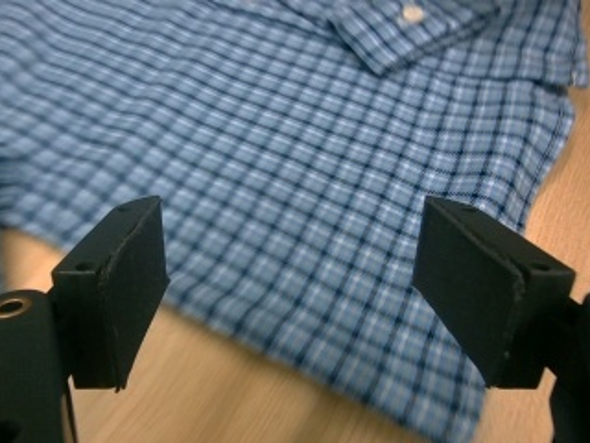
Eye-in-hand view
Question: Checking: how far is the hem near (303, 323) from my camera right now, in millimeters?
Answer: 142 mm.

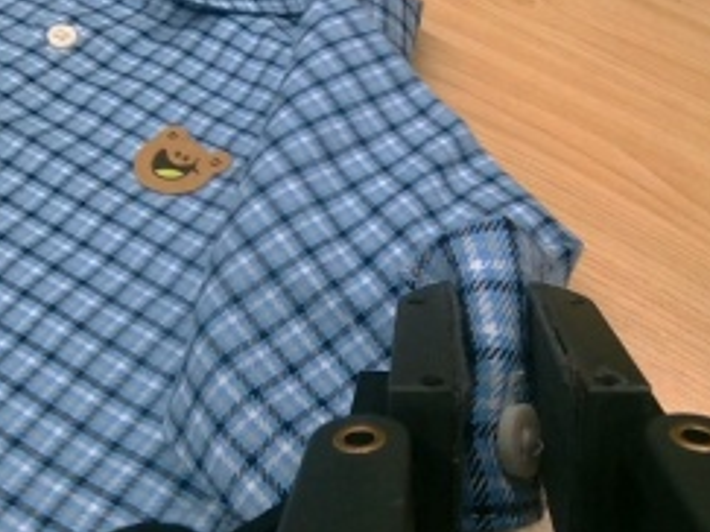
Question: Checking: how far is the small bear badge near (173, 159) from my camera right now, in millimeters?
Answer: 221 mm.

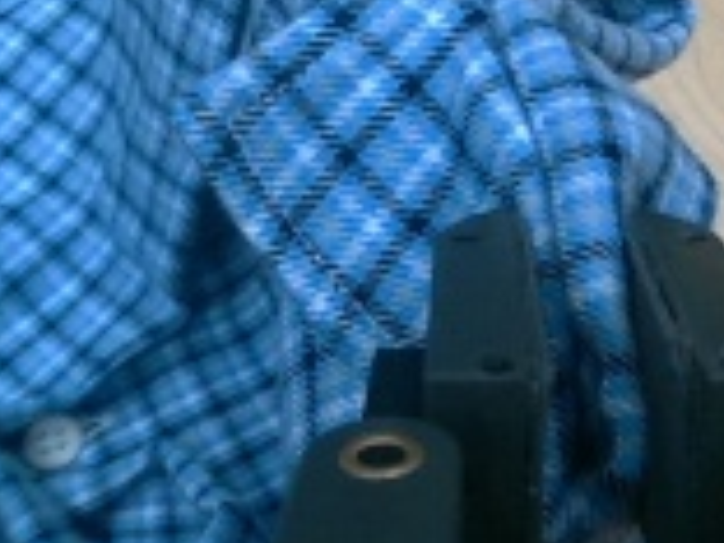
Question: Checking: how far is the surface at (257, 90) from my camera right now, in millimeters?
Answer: 119 mm.

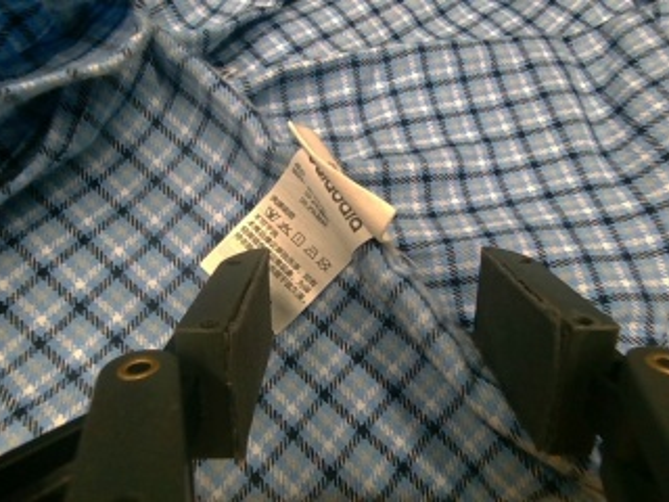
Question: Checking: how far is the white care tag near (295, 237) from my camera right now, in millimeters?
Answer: 92 mm.

